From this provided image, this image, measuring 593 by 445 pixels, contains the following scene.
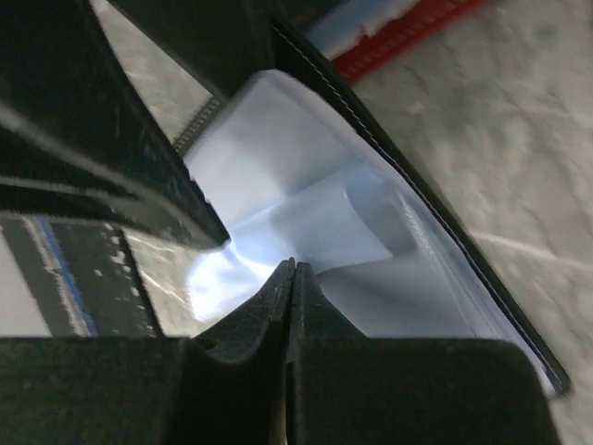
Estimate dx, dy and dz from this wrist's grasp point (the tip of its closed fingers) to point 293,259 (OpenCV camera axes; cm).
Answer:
(-0.1, -0.4, 0.2)

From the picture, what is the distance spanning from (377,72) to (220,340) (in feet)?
0.31

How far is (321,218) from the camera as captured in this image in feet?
0.49

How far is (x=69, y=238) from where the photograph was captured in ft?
0.79

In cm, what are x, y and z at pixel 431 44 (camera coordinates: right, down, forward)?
(3.9, -5.2, 11.5)

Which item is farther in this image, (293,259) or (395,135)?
(293,259)

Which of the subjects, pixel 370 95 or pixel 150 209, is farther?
pixel 370 95

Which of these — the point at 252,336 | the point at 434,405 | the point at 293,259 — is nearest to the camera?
the point at 434,405

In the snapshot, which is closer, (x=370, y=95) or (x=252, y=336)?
(x=252, y=336)

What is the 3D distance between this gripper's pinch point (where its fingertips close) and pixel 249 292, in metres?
0.04

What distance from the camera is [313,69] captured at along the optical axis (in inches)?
4.88

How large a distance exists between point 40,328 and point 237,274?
0.682 feet

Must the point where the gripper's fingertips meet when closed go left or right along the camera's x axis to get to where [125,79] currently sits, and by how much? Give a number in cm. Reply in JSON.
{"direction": "left", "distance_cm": 2.8}

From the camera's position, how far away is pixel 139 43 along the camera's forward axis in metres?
0.17

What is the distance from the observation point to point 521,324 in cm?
13.3

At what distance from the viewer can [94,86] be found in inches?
2.32

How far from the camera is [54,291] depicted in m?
0.27

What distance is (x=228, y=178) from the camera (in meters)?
0.16

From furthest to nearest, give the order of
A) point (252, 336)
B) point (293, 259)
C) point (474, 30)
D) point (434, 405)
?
1. point (293, 259)
2. point (474, 30)
3. point (252, 336)
4. point (434, 405)

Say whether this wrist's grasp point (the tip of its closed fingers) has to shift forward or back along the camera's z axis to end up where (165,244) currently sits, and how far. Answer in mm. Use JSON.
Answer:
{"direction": "forward", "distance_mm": 55}

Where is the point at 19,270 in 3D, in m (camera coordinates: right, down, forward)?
(-0.188, 0.032, 0.278)

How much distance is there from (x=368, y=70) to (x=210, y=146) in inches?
2.54

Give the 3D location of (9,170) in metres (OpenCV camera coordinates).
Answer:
(-0.054, -0.010, 0.077)

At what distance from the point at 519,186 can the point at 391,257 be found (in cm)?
4.7

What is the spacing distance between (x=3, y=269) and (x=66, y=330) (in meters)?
0.07

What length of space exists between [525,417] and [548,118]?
10.5 cm

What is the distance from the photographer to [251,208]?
0.526 feet
